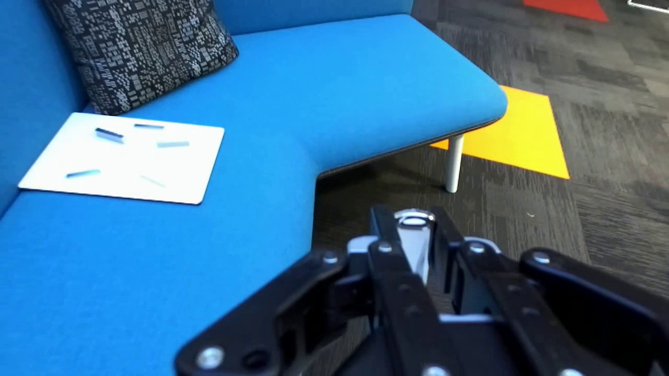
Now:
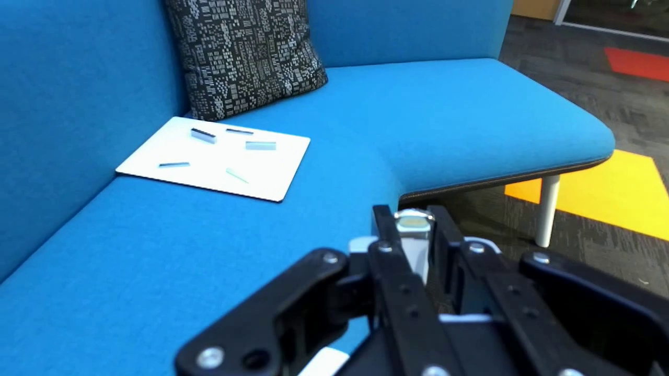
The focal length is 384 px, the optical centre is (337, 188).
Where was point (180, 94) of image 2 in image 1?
[76, 87]
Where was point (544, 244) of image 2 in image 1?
[453, 190]
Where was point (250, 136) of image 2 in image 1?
[161, 130]
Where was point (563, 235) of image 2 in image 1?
[469, 179]
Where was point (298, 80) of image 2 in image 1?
[206, 60]
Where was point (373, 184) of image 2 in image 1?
[289, 173]
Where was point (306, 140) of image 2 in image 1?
[220, 131]
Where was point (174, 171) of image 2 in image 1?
[84, 181]
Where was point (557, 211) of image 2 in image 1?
[464, 156]
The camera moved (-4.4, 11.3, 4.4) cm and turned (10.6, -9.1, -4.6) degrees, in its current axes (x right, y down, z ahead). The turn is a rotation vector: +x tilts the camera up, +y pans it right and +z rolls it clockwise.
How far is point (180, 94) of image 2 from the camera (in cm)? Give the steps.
Match in image 1: (76, 87)
Lens distortion: small
With the camera's turn undone = (76, 87) rotated by (-10.6, 9.1, 4.6) degrees = (169, 150)
Shift in y = 150 - 94 = 56 px
Pixels from centre = 150 - 188 = -38 px
Depth = (focal length * move down - pixels from centre * move ahead) / shift = (384 * 11.3 - (-38) * 4.4) / 56 = (4339.2 - (-167.2)) / 56 = 4506.4 / 56 = 80.5 cm
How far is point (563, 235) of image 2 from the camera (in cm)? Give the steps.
Match in image 1: (469, 179)
Lens distortion: small
With the camera's turn undone = (469, 179) rotated by (-10.6, 9.1, 4.6) degrees = (542, 267)
Shift in y = 267 - 235 = 32 px
Pixels from centre = 267 - 188 = 79 px
Depth = (focal length * move down - pixels from centre * move ahead) / shift = (384 * 11.3 - 79 * 4.4) / 32 = (4339.2 - 347.6) / 32 = 3991.6 / 32 = 124.7 cm
